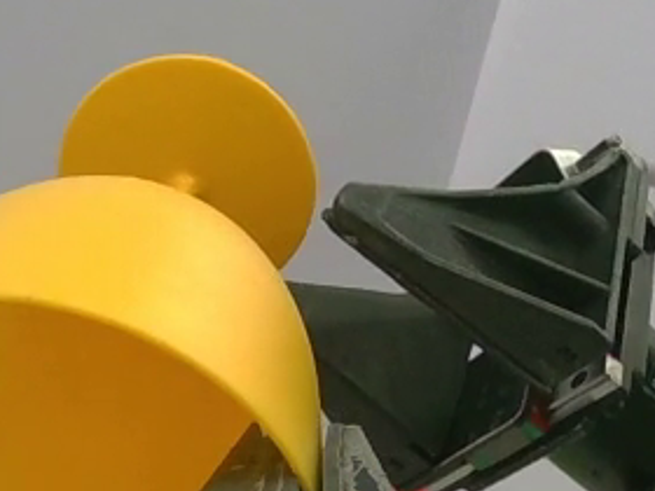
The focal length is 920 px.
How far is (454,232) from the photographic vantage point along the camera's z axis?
0.815ft

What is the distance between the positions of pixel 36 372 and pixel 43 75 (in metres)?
0.573

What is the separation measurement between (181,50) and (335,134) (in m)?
0.209

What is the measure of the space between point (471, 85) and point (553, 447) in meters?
0.841

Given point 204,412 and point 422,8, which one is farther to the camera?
point 422,8

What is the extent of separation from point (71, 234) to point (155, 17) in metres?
0.648

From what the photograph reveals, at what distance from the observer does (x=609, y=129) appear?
97.5 centimetres

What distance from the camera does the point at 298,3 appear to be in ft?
2.763

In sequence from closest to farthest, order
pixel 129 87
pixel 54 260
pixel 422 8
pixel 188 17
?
pixel 54 260 → pixel 129 87 → pixel 188 17 → pixel 422 8

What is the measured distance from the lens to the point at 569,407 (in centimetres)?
24.7

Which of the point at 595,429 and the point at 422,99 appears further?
the point at 422,99

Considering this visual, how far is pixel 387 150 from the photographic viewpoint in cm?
99.3

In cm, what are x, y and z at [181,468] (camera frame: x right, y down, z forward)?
(-2.7, 4.2, 16.8)

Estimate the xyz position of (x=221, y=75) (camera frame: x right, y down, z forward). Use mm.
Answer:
(-30, -47, 265)

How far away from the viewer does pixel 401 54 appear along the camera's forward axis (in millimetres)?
960

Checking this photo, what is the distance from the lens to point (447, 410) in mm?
289

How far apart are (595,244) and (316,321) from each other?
87 mm

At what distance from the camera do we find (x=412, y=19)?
95.7 cm

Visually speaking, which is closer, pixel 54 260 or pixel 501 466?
pixel 54 260

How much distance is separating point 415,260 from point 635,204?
0.317 ft

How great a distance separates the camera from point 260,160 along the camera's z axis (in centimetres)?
26.7

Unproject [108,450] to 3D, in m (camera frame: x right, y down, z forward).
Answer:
(-0.041, 0.038, 0.169)

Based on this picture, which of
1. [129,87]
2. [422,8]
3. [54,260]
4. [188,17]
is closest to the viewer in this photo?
[54,260]
